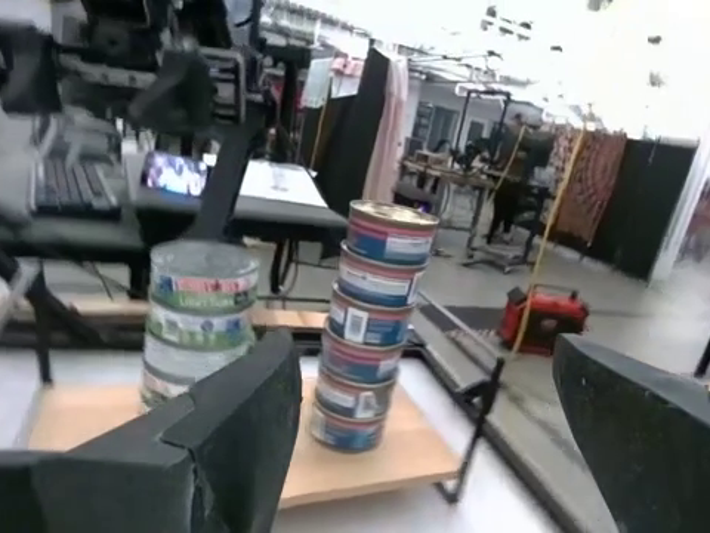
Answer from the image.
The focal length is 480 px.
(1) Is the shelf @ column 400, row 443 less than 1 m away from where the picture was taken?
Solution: yes
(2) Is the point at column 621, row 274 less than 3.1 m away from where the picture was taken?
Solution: no
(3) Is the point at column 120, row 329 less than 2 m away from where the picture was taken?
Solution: yes
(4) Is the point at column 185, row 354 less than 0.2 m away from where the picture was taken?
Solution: no
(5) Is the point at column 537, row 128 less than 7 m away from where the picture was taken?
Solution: yes
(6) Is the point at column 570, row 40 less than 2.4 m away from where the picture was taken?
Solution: no
